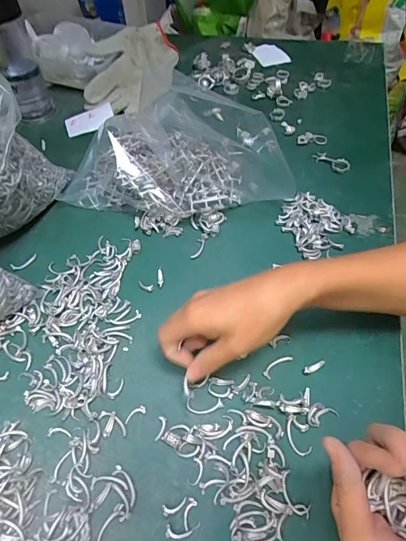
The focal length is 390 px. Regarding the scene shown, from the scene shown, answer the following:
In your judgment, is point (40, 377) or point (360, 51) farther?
point (360, 51)

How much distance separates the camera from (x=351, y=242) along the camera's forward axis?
43.7cm

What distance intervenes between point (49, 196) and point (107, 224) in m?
0.082

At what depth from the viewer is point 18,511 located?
285 millimetres

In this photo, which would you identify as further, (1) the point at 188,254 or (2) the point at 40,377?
(1) the point at 188,254

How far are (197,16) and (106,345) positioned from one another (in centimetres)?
150.7

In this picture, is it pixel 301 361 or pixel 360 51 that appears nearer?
pixel 301 361

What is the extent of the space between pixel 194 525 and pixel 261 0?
1574mm

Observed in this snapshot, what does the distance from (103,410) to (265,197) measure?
0.970 feet

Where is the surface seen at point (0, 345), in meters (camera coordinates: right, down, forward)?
(-0.195, 0.073, 0.374)

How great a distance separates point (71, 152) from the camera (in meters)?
0.566

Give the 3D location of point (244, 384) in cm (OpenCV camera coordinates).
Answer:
(3.7, 10.0, 34.0)

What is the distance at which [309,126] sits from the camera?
1.826ft

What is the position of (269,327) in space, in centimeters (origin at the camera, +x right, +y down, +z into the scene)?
(5.0, 4.2, 29.0)

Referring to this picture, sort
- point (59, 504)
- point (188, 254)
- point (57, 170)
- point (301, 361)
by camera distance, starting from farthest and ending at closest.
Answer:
point (57, 170)
point (188, 254)
point (301, 361)
point (59, 504)

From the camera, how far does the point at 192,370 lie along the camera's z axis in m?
0.316

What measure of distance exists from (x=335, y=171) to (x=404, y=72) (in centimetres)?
138.3

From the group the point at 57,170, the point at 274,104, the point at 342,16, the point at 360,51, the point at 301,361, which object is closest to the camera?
the point at 301,361

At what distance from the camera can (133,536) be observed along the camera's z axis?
0.280 m

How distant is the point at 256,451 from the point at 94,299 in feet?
0.699

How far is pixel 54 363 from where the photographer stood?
1.187ft

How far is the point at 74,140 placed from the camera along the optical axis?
580 millimetres

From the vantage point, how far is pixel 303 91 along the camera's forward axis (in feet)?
2.038
